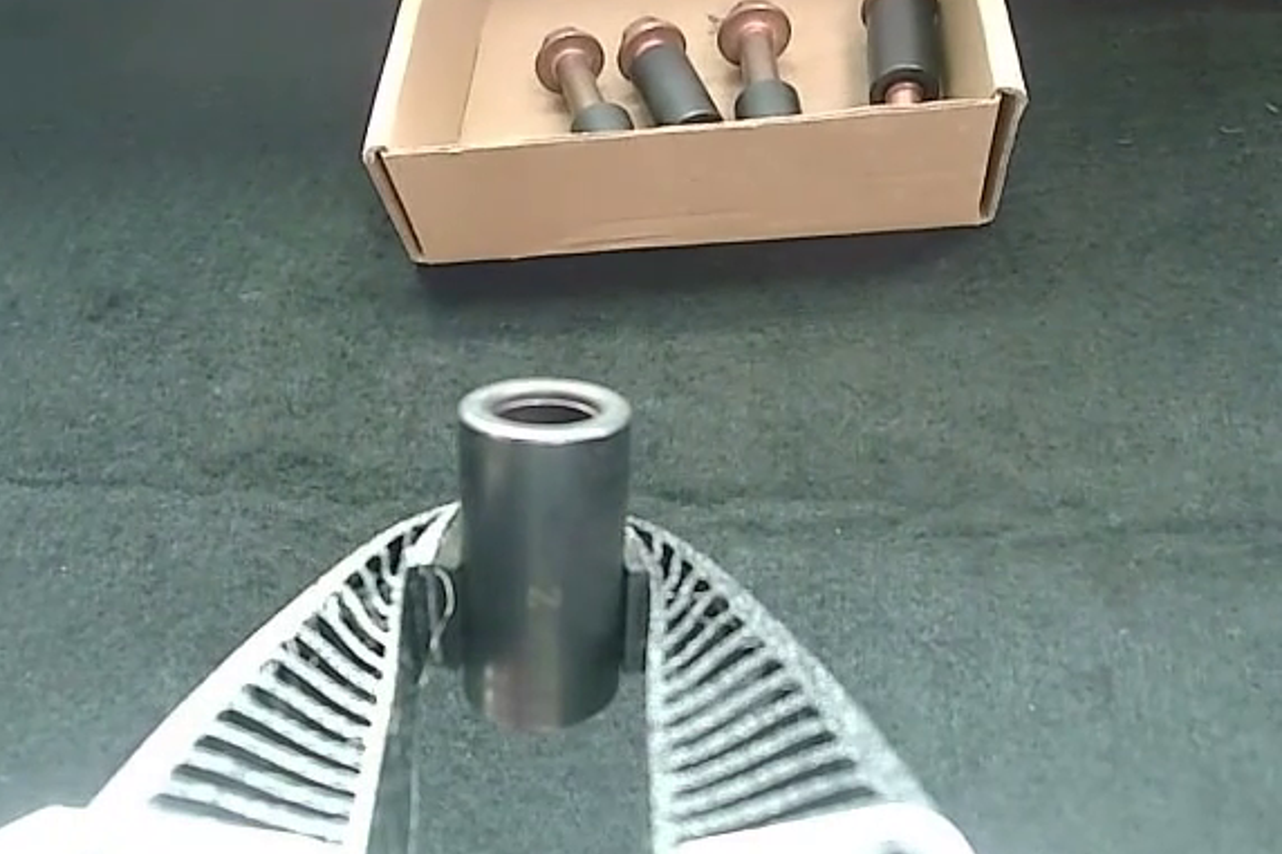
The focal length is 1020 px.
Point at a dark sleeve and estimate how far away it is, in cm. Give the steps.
Location: (543, 532)
Edges: (540, 379), (540, 729)
Apparent size = 729 - 379 = 350 px
Real size ≈ 4.1 cm
Distance = focal length * real size / apparent size = 1020 * 4.1 / 350 = 11.9 cm
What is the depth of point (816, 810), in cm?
8.5
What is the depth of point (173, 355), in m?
0.28
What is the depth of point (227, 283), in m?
0.29
